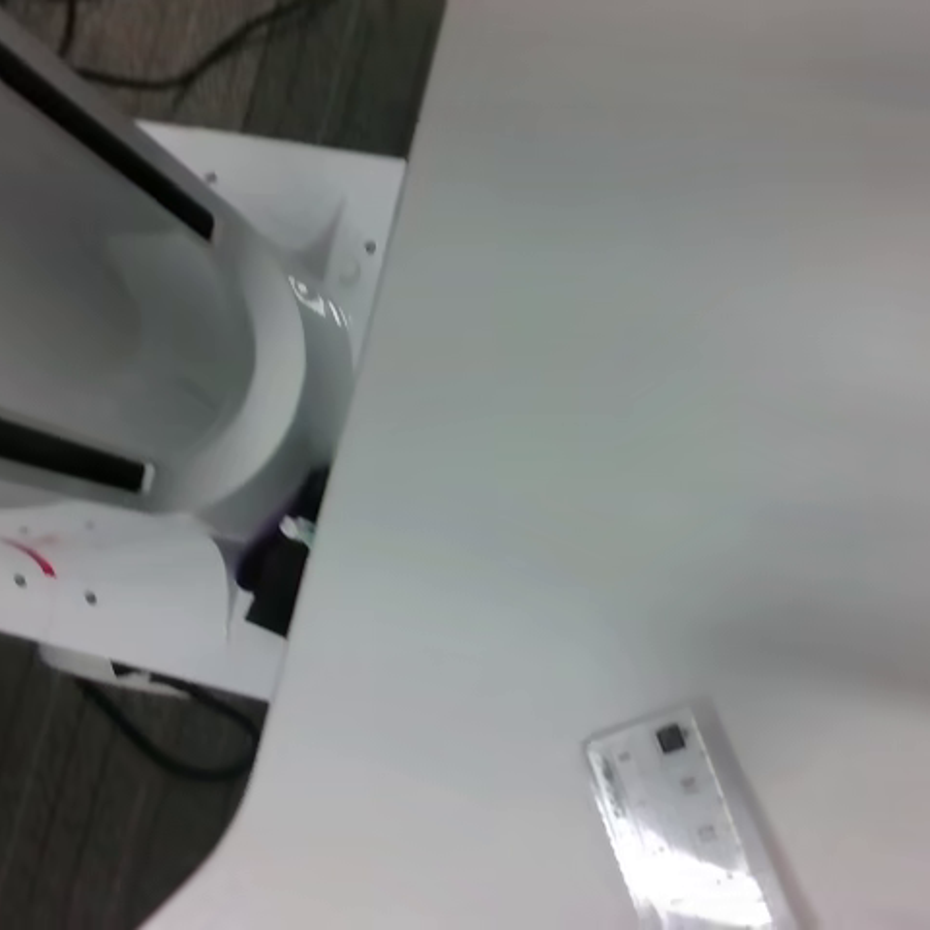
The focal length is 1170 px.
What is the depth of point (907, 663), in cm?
24.3
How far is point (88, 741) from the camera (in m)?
1.146
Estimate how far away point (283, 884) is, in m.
0.263
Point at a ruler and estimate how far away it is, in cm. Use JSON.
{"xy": [692, 816], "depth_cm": 24.6}
